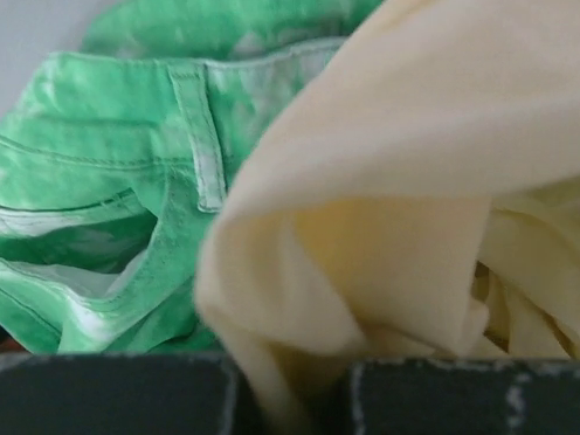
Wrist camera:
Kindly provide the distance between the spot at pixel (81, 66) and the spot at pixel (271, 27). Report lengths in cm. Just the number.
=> 7.4
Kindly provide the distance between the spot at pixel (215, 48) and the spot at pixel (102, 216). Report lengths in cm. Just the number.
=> 9.5
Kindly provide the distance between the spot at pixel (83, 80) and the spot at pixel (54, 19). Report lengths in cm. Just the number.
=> 12.6
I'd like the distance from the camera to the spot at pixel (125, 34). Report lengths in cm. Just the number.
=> 18.1
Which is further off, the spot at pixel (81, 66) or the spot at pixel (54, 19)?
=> spot at pixel (54, 19)
